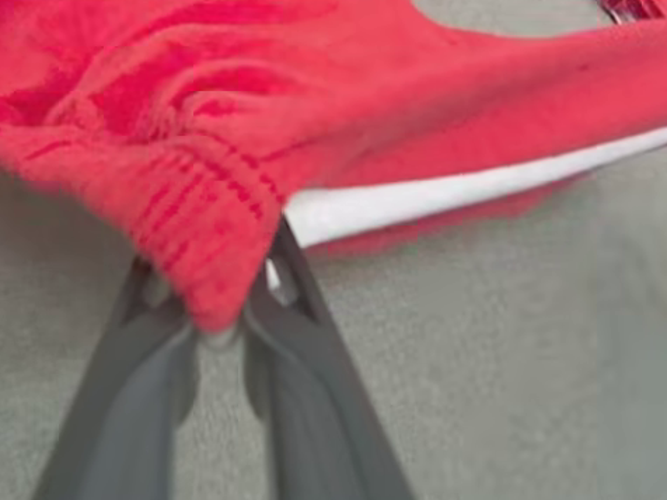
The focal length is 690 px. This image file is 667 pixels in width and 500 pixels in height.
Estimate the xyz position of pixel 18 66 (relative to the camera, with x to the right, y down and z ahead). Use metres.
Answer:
(-0.097, -0.056, 0.196)

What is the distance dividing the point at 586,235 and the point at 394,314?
5.31 inches

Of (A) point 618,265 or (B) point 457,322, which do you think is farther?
(A) point 618,265

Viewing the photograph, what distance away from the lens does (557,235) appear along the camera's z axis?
33.5cm

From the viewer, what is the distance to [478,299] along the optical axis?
29.1cm

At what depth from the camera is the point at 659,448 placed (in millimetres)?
318

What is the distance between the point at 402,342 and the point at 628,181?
0.650 ft

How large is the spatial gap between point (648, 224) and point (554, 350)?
12.0 centimetres

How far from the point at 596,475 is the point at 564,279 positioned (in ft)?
0.27

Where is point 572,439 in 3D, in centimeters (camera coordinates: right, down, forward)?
(9.2, 7.3, 29.1)

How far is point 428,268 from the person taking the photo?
280mm

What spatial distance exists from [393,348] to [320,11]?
0.14 meters

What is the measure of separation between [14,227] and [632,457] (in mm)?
259

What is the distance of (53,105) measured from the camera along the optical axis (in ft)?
0.64

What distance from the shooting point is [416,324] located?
268mm

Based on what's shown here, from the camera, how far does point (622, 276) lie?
0.35m

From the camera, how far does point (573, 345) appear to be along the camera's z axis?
314 mm

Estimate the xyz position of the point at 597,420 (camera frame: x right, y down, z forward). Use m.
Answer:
(0.106, 0.069, 0.304)

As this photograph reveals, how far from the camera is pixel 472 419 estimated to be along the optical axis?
267 millimetres
